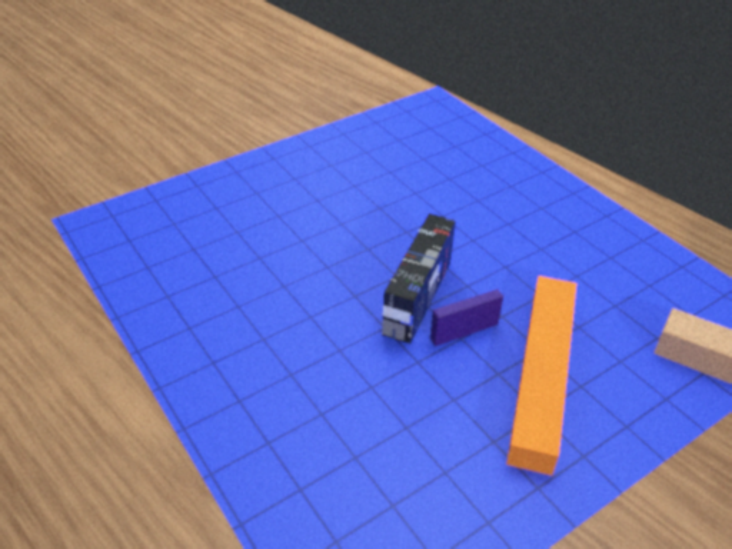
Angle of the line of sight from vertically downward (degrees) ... 47°
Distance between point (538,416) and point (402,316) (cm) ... 11.2 cm
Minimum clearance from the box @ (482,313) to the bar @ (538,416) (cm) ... 2.1 cm
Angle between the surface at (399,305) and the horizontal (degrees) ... 89°
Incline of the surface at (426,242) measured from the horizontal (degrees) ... 0°
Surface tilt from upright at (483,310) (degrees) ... 1°
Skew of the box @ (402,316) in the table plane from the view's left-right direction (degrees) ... 67°
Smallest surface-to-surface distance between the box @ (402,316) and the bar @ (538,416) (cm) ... 6.9 cm
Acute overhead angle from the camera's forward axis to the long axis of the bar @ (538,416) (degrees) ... 15°
